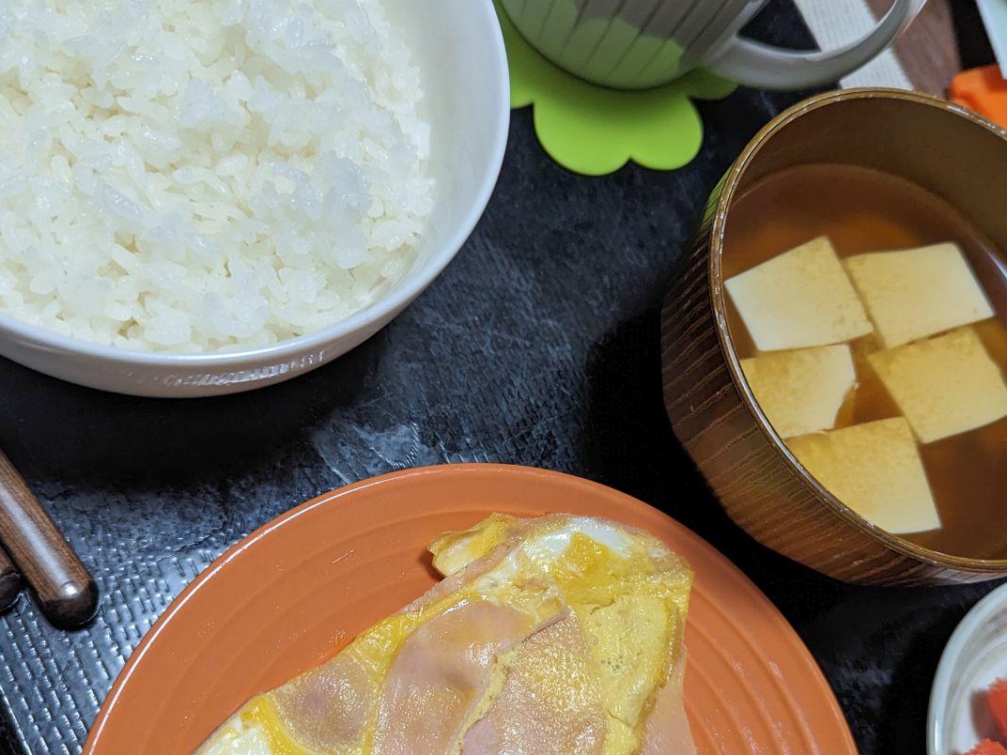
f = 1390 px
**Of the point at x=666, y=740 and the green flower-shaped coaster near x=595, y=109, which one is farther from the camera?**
The green flower-shaped coaster near x=595, y=109

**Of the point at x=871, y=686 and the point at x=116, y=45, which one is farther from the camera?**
The point at x=871, y=686

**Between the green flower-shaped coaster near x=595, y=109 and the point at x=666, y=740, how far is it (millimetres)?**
180mm

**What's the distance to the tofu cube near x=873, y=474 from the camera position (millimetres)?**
356mm

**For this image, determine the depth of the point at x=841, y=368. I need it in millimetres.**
366mm

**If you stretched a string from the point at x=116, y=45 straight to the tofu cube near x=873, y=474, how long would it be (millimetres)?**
208mm

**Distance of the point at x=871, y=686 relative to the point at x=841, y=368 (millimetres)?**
86mm

